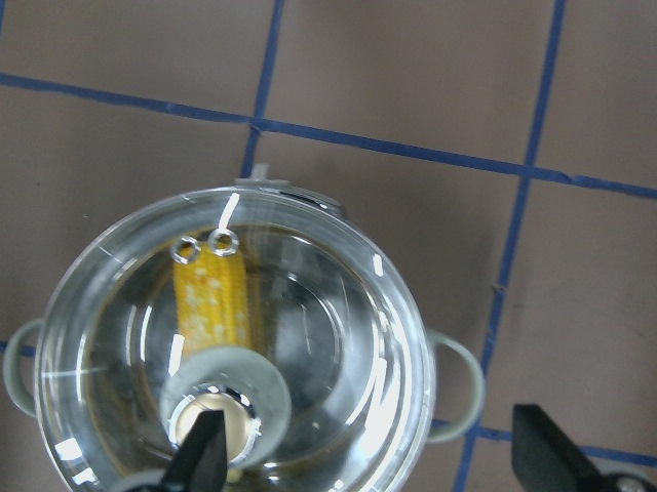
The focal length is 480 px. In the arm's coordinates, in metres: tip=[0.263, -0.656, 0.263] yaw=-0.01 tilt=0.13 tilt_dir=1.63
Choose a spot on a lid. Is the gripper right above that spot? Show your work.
Lid: at (238, 299)
Where the gripper would land: (349, 324)
Offset right in the picture ~ -0.080 m
Offset up in the picture ~ 0.024 m
Picture right, in the arm's axes = (cos(yaw), sin(yaw)) = (cos(-0.01), sin(-0.01)) = (1.000, -0.010)
Picture up, in the arm's axes = (-sin(yaw), cos(yaw)) = (0.010, 1.000)
Move = offset right * picture right + offset up * picture up = -0.080 * (1.000, -0.010) + 0.024 * (0.010, 1.000) = (-0.080, 0.025) m
Goal = tip + move = (0.263, -0.656) + (-0.080, 0.025) = (0.183, -0.631) m
Distance to move = sqrt((-0.080)**2 + 0.025**2) = 0.084 m
Lined up (within 0.02 m)? 0.084 >= 0.02, so no
